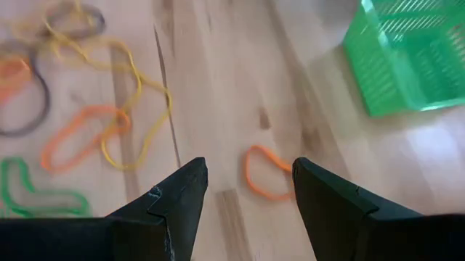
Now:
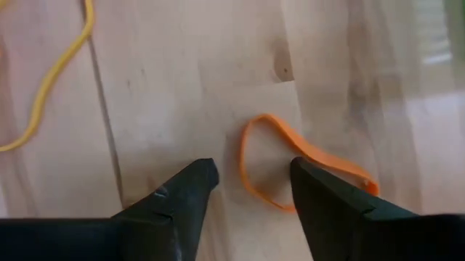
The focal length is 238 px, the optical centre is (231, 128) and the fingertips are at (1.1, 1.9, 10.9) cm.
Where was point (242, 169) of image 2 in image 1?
[248, 179]
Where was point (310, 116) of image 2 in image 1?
[282, 147]
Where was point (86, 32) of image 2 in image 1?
[168, 113]
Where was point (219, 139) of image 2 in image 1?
[234, 162]
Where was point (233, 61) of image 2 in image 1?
[238, 120]
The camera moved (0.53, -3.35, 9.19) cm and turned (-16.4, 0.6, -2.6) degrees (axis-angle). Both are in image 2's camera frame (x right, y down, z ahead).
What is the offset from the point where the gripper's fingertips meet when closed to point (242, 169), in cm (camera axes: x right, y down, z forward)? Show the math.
Same point in image 1: (248, 179)
Lens distortion: small
Corrected for the turn = (248, 179) rotated by (16.4, -0.6, 2.6) degrees = (244, 111)
Parallax in y = 111 − 169 = -58 px
Pixels from centre = 111 − 128 = -17 px
Depth = (focal length × move down − pixels from centre × move ahead) / parallax = (238 × (-3.35) − (-17) × 9.19) / (-58) = (-797.3 − (-156.23)) / (-58) = -641.07 / (-58) = 11.1 cm
Right of the camera = (x − centre x) × depth / focal length = (242 − 231) × 11.1 / 238 = 0.5 cm
Down from the camera = (y − centre y) × depth / focal length = (169 − 128) × 11.1 / 238 = 1.9 cm
From the fingertips = (right, down, depth) − fingertips = (0.5, 1.9, 11.1) − (1.1, 1.9, 10.9) = (-0.6, 0.0, 0.2) cm
If I closed now, would that point be between the fingertips? yes
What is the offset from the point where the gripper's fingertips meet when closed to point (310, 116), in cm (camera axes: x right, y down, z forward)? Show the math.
Same point in image 1: (282, 147)
Lens distortion: small
Corrected for the turn = (282, 147) rotated by (16.4, -0.6, 2.6) degrees = (281, 80)
Parallax in y = 80 − 116 = -36 px
Pixels from centre = 80 − 128 = -48 px
Depth = (focal length × move down − pixels from centre × move ahead) / parallax = (238 × (-3.35) − (-48) × 9.19) / (-36) = (-797.3 − (-441.12)) / (-36) = -356.18 / (-36) = 9.9 cm
Right of the camera = (x − centre x) × depth / focal length = (310 − 231) × 9.9 / 238 = 3.3 cm
Down from the camera = (y − centre y) × depth / focal length = (116 − 128) × 9.9 / 238 = -0.5 cm
From the fingertips = (right, down, depth) − fingertips = (3.3, -0.5, 9.9) − (1.1, 1.9, 10.9) = (2.2, -2.4, -1.0) cm
If I closed now, would that point be between the fingertips? no
